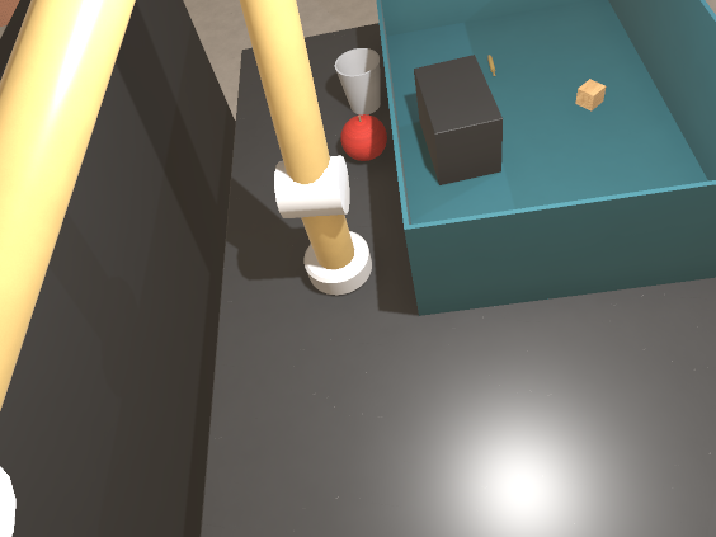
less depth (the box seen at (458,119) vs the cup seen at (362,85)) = The box
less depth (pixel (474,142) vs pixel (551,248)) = Pixel (551,248)
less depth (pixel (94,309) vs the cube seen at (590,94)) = Pixel (94,309)
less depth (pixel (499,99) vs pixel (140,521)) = Pixel (140,521)
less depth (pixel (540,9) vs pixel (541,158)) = Pixel (541,158)
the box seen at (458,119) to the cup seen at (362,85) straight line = 20.5 cm
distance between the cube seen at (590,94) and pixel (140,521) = 81.2 cm
